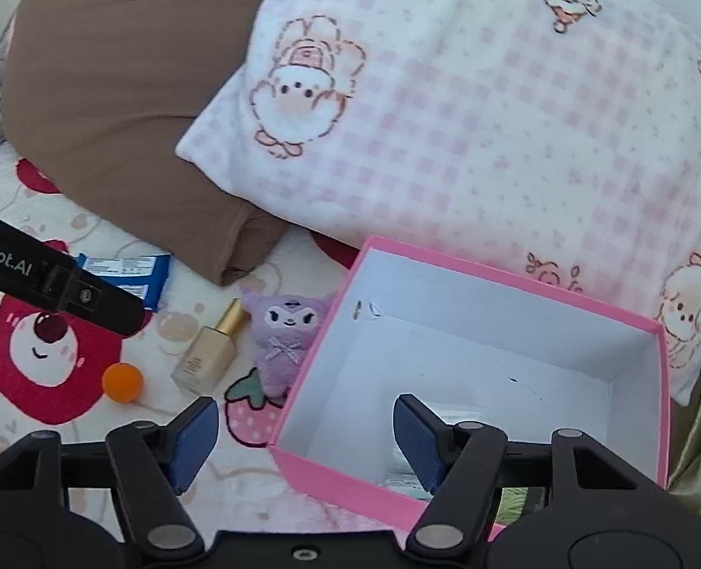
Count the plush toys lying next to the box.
There is one plush toy next to the box.
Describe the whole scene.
An open pink-edged box with a white interior sits on a bed with a cartoon-patterned cover, in front of a brown pillow and a pink and white checked one. To the left of the box are a purple plush toy, a bottle of beige liquid with a gold cap, a small orange ball and a blue packet. Black gripper parts with dark blue pads reach in from the bottom edge, and another black device pokes in from the left.
Order the point at (8,115) and the orange ball near (122,381) by distance to the camera: which is closest?
the orange ball near (122,381)
How far from the camera would you say the point at (421,28) is? Roughly is fine. Write numbers in words.
thirty-seven centimetres
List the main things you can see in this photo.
There are two pillows, an open box, a plush toy, a small bottle, a ball, a blue packet and parts of a black gripper, all on a patterned bedspread.
